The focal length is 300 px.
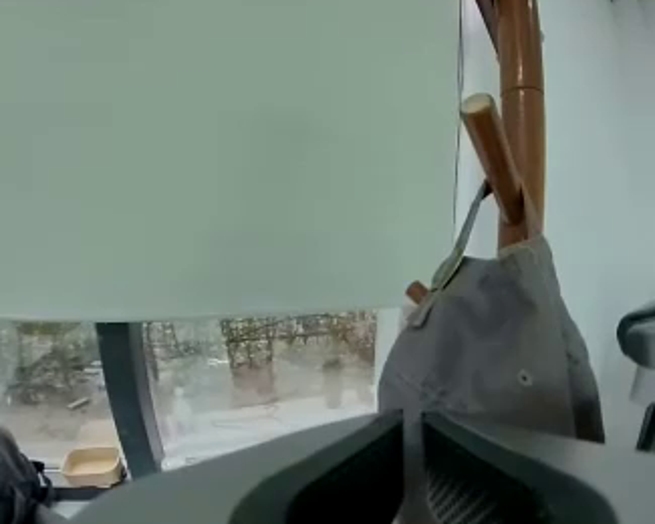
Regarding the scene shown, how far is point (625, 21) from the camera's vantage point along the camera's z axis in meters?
0.829

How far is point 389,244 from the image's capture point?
82.8 centimetres

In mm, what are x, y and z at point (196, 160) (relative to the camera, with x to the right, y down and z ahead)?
(-292, -218, 655)

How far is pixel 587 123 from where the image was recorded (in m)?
0.908

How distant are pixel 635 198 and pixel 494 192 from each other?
5.040 feet

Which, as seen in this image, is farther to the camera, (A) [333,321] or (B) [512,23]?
(A) [333,321]

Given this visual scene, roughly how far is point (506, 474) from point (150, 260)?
732 millimetres

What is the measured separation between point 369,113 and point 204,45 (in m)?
0.437

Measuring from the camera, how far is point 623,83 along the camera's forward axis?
0.909m

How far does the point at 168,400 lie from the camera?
0.961 m

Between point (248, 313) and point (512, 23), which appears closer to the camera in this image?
point (512, 23)

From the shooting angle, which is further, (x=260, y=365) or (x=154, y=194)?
(x=260, y=365)

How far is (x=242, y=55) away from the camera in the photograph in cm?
64.7

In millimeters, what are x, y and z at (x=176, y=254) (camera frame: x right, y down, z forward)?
(-332, -15, 667)

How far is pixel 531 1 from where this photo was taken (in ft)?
0.507

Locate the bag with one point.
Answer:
(488, 343)

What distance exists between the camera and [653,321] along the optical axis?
0.319 feet

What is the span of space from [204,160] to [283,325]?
2.142ft
